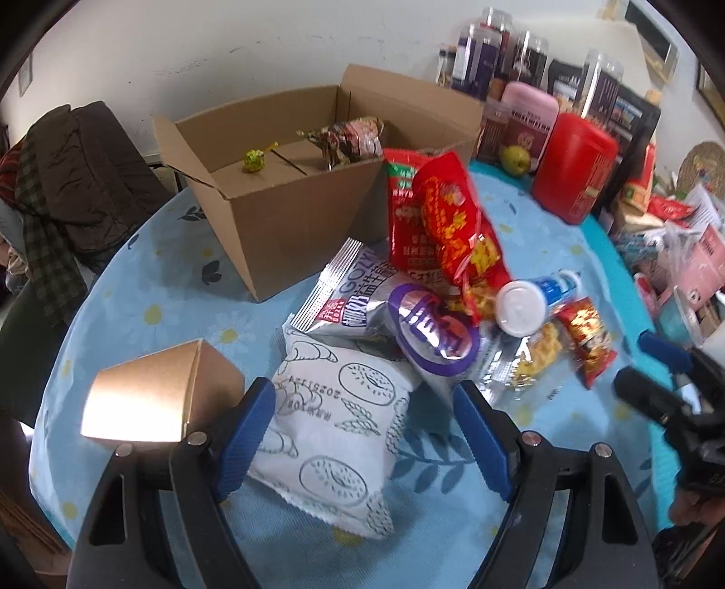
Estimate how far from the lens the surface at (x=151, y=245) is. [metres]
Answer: 0.198 m.
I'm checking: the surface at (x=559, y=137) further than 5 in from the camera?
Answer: Yes.
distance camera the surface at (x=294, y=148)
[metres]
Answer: 0.326 m.
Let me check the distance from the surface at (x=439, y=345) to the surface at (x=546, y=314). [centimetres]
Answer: 5.5 cm.
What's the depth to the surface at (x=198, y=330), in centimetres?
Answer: 16.4 cm.
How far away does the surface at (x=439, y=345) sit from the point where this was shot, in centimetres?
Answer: 12.2 cm.
